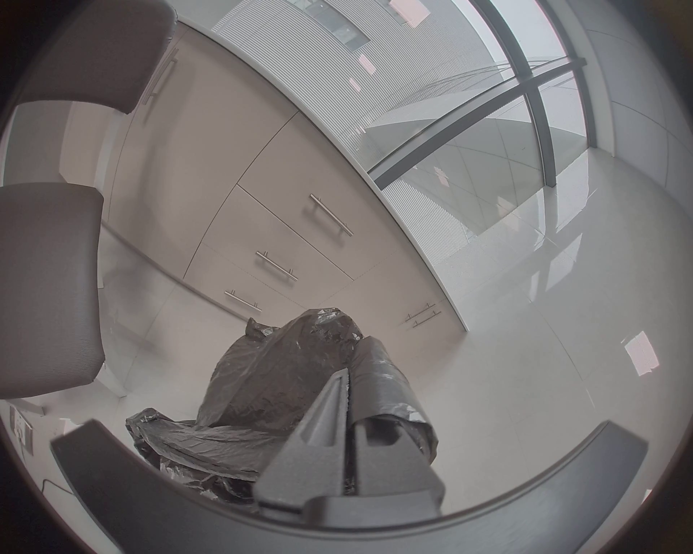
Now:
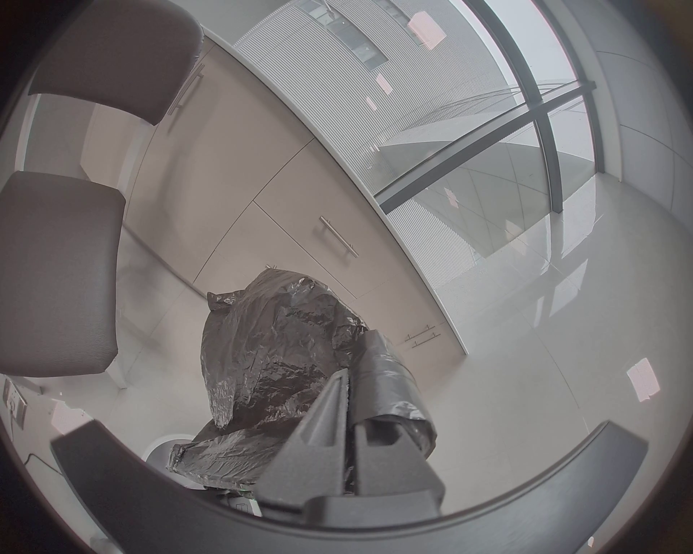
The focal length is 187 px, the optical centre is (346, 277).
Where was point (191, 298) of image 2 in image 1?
[182, 294]
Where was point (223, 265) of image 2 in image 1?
[212, 257]
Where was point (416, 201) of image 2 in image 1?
[405, 180]
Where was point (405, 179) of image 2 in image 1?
[394, 158]
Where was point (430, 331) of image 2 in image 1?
[430, 309]
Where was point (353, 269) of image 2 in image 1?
[348, 250]
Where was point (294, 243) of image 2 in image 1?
[284, 226]
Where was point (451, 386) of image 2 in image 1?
[453, 364]
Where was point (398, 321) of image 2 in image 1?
[397, 301]
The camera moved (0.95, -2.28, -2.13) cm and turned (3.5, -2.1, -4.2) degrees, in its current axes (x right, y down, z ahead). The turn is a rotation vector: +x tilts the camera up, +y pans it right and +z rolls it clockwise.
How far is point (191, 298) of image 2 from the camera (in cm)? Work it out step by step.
Same point in image 1: (182, 294)
Lens distortion: too large to triangulate
Depth ~ 65.6 cm
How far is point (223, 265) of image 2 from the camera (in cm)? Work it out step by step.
Same point in image 1: (212, 257)
Lens distortion: too large to triangulate
Depth ~ 56.2 cm
